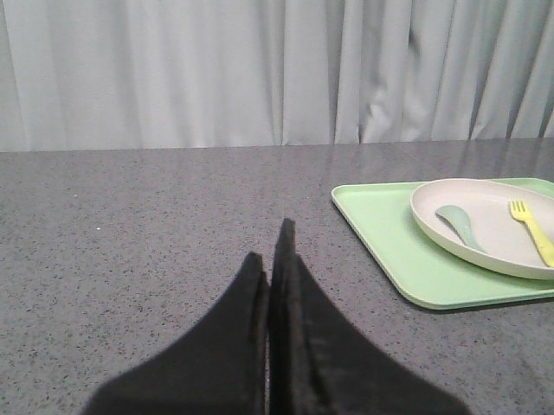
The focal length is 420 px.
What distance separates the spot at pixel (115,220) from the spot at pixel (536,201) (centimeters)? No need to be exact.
57 centimeters

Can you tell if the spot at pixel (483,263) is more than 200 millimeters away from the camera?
yes

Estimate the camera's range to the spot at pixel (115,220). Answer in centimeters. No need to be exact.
53 centimeters

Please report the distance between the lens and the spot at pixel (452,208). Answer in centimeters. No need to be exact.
56 centimeters

